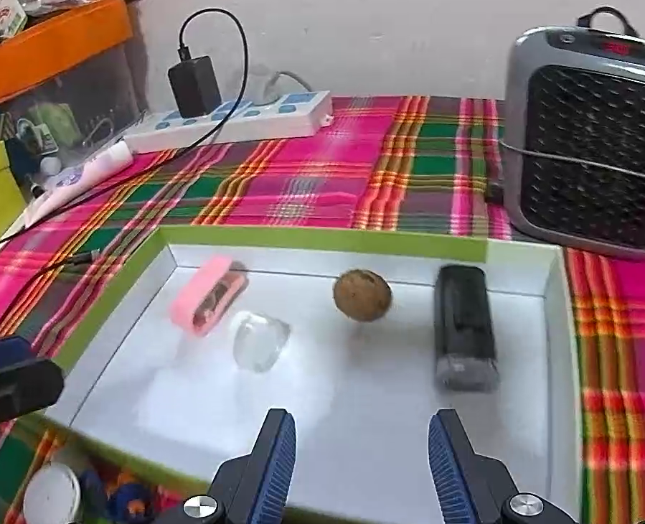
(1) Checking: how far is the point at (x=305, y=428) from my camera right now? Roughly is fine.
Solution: 0.18 m.
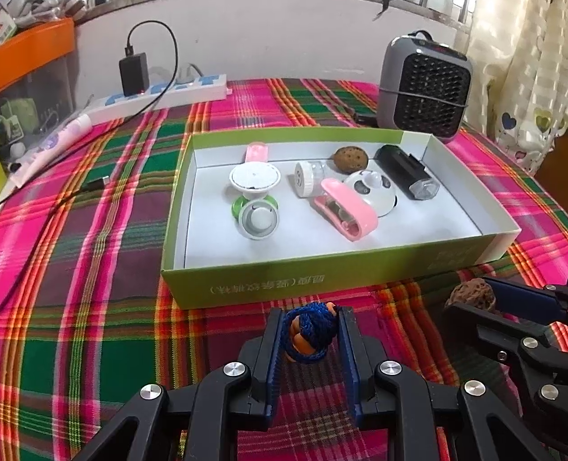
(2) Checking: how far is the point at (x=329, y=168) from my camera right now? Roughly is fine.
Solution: 0.25 m.
